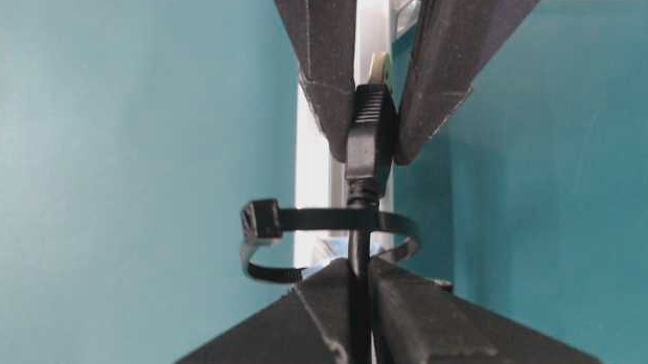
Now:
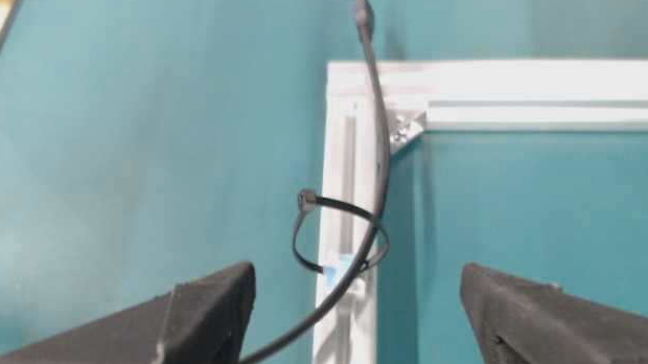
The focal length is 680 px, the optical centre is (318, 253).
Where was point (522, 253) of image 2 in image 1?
[609, 190]
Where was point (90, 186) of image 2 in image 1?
out of view
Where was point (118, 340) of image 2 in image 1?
on the gripper
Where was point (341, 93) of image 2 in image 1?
out of view
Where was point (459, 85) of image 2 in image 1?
out of view
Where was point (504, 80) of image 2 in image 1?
out of view
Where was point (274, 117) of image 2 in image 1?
out of view
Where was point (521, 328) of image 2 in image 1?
on the gripper
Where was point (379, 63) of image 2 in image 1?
out of view
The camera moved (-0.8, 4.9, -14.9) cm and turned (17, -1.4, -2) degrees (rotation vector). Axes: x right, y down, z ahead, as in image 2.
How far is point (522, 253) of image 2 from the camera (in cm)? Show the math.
In image 1: (609, 190)
Lens distortion: small
With the camera's turn undone = (609, 190) rotated by (-17, 1.4, 2) degrees = (633, 405)
Parallax in y = 405 - 253 = 152 px
Pixels from centre = 405 - 253 = 152 px
Depth = (focal length · move down - pixels from centre · move ahead) / parallax = (680 · 4.9 - 152 · (-14.9)) / 152 = (3332 - (-2264.8)) / 152 = 5596.8 / 152 = 36.8 cm
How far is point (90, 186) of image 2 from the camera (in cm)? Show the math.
In image 1: out of view, so can't triangulate
Estimated depth ≈ 41.4 cm
